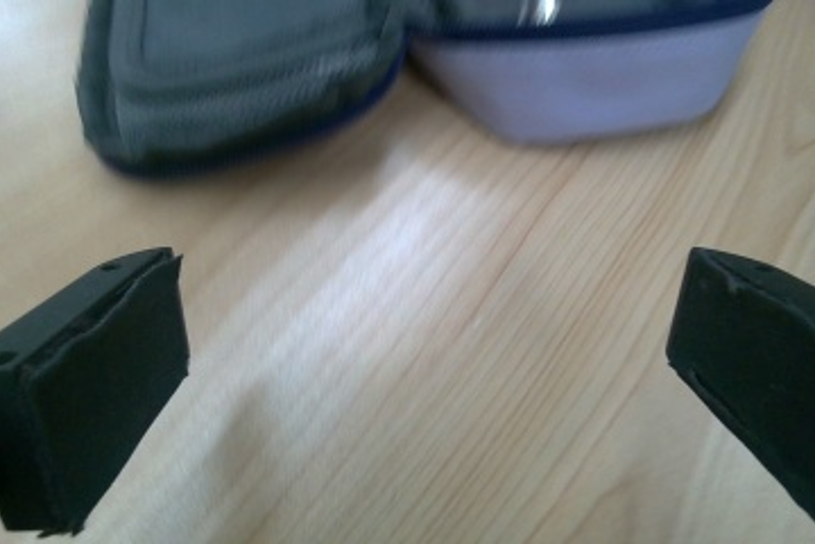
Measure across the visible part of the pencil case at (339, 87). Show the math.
Actual span ≈ 20.9 cm
Endpoints: (78, 87), (725, 87)
Apparent span = 725 - 78 = 647 px
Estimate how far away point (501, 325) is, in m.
0.137
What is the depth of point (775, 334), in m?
0.068
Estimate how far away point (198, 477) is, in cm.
11.4
